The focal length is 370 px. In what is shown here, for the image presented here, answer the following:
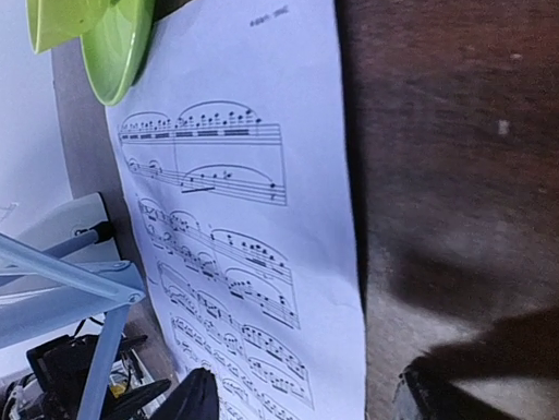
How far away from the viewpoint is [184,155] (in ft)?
0.525

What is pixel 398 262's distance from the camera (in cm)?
8.7

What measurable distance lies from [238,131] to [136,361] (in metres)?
0.574

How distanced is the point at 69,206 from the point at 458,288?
392mm

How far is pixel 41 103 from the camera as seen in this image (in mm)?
622

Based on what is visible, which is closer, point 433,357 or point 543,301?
point 543,301

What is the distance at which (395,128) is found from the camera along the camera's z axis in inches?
3.02

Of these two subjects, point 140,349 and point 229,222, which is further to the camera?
point 140,349

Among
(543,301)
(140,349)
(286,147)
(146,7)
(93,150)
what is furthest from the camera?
(140,349)

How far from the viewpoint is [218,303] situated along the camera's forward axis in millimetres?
182

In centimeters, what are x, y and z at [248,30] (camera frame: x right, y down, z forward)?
(-1.0, -5.5, 10.4)

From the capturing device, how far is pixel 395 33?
0.226ft

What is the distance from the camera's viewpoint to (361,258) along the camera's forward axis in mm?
96

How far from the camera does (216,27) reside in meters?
0.117

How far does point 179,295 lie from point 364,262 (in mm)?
168

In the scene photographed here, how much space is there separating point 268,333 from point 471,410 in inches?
3.48

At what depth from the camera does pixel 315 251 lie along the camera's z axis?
10.9cm

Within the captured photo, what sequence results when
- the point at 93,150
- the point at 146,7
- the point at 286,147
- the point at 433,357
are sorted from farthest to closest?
the point at 93,150
the point at 146,7
the point at 286,147
the point at 433,357

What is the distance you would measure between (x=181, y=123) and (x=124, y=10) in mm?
84

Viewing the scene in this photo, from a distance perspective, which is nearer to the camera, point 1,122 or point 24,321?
point 24,321

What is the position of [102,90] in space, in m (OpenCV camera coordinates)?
(-0.109, -0.072, 0.201)

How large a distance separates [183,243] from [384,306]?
0.127 m

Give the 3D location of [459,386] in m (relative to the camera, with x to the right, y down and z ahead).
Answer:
(0.045, 0.046, 0.080)
